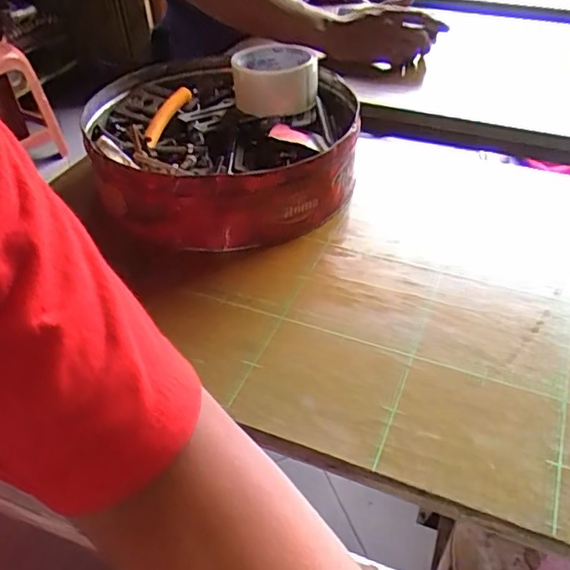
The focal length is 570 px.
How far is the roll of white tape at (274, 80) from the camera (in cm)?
60.7
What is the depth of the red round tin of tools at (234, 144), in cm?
56.5
